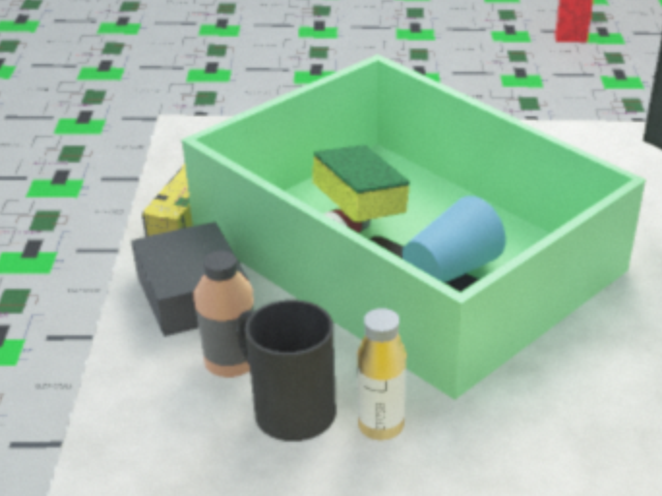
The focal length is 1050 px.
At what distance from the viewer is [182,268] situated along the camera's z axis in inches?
43.65

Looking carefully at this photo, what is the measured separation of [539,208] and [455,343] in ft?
1.042

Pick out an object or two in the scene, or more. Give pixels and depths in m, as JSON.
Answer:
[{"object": "bottle", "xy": [382, 376], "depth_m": 0.920}, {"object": "sponge", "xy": [361, 183], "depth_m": 1.166}, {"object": "cup", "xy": [457, 241], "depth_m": 1.110}]

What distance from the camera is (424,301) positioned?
0.976 meters

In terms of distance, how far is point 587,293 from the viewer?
1119 mm

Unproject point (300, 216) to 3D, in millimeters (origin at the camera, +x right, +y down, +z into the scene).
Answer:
(-28, -31, 1069)

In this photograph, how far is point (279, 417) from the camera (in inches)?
37.50

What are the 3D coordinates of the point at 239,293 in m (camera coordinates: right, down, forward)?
(-0.084, 0.043, 0.999)

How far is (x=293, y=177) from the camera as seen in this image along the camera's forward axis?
4.305 ft

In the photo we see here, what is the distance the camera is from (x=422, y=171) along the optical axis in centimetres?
134.4

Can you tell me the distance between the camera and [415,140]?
1341mm

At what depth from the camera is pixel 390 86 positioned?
133.5 centimetres
